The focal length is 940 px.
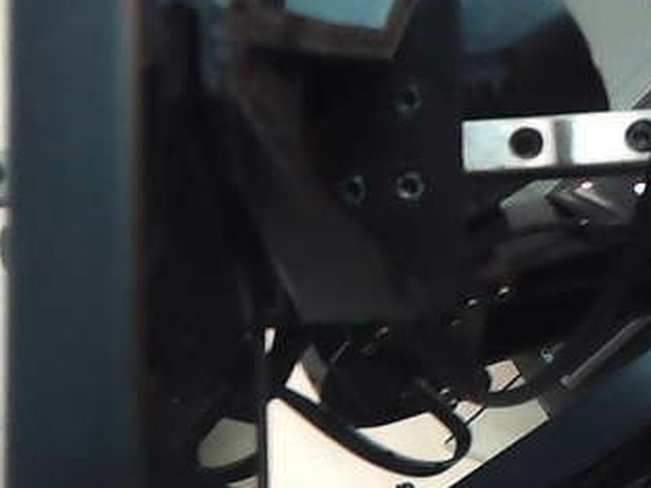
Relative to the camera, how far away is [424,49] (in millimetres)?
171

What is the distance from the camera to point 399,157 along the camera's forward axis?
17.1 centimetres

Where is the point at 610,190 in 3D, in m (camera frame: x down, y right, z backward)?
(-0.018, 0.100, -0.345)

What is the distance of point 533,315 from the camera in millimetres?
344

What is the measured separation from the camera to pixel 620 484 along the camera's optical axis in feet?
1.496

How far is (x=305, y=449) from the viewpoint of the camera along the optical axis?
238.2cm

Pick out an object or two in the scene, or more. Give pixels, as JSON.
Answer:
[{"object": "black phone", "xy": [78, 259]}]

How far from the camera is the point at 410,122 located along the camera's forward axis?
0.170m

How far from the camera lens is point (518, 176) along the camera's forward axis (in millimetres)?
186

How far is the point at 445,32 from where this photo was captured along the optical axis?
0.562 feet
